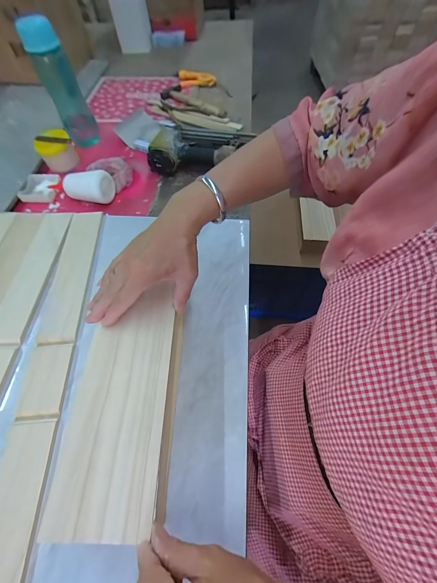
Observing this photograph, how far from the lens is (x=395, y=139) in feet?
0.687

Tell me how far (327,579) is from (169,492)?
19.3cm

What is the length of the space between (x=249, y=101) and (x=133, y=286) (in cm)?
86.7

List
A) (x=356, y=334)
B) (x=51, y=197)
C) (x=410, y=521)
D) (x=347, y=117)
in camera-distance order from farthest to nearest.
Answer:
(x=51, y=197) → (x=347, y=117) → (x=356, y=334) → (x=410, y=521)

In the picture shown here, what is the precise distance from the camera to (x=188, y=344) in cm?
38.3

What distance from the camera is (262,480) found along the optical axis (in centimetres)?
37.2

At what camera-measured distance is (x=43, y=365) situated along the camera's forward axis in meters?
0.369

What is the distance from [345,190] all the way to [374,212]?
65 mm

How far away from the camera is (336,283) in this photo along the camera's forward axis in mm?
230

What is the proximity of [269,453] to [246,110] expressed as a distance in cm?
99.2

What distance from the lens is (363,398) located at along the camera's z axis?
6.34 inches

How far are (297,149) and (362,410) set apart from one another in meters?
0.280

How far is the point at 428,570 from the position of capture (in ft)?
0.417

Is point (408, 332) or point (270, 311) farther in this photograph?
point (270, 311)

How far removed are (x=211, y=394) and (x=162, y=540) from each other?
0.150 m

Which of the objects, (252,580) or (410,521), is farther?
(252,580)

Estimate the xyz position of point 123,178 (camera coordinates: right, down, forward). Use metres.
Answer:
(-0.217, -0.256, 0.586)

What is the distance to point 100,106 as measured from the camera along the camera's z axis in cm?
79.2

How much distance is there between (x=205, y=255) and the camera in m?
0.470

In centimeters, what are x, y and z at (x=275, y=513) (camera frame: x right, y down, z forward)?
(7.4, 28.8, 33.5)

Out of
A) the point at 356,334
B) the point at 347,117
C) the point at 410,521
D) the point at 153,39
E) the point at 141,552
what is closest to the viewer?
the point at 410,521

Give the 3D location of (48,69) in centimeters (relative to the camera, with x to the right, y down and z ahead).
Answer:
(-36.6, -47.8, 55.5)

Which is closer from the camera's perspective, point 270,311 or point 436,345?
point 436,345
